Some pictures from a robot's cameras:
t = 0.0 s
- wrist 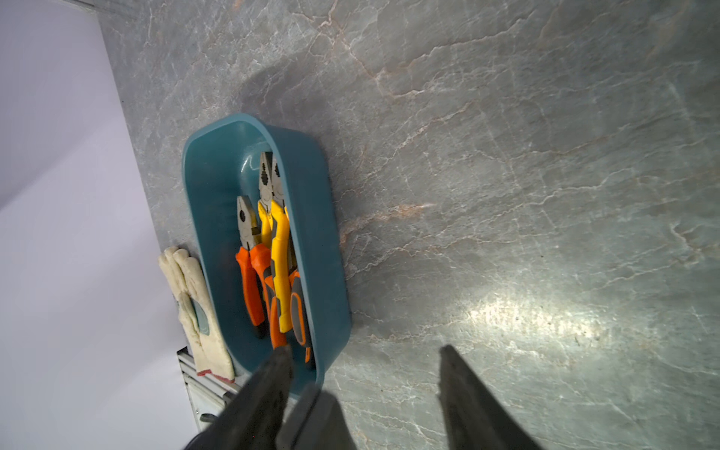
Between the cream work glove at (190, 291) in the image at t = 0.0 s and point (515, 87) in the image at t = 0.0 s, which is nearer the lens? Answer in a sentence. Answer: It's point (515, 87) in the image at t = 0.0 s.
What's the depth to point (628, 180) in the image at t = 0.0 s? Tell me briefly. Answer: About 5.4 in from the camera.
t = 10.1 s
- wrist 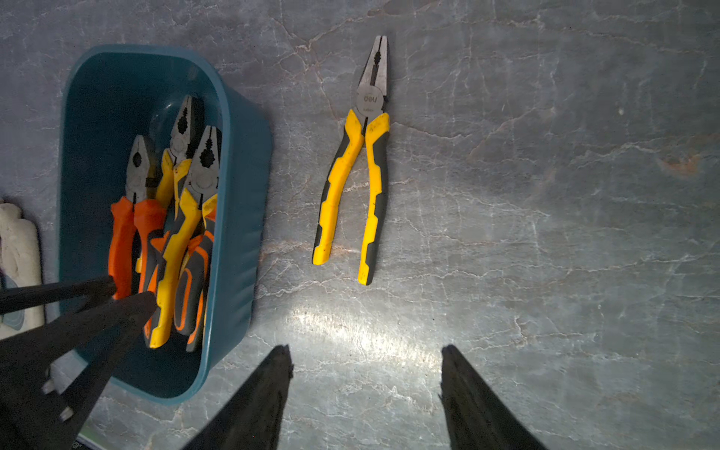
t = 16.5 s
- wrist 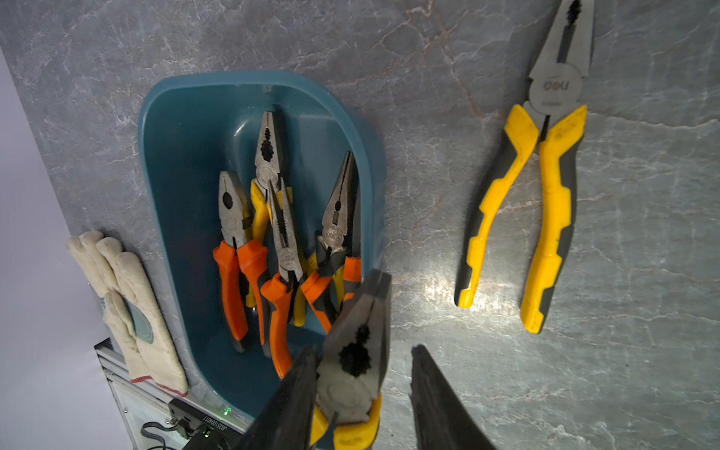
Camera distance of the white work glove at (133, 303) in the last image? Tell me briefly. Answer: Maybe 14.2 in.
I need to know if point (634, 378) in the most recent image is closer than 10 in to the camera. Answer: Yes.
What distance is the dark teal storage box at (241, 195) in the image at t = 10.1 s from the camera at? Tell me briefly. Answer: 7.4 in or so.
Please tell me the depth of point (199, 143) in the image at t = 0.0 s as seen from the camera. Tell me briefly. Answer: Roughly 9.7 in.
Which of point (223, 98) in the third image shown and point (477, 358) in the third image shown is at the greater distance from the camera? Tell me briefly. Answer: Looks like point (477, 358) in the third image shown.
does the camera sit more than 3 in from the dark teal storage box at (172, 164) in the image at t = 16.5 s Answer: Yes.
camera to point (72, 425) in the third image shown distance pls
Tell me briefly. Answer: 19.0 in.
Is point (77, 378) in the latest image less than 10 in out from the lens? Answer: No.
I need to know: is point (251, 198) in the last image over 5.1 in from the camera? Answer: Yes.
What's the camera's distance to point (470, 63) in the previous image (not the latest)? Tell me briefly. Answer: Roughly 7.3 in.
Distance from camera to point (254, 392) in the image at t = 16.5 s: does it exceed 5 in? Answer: Yes.
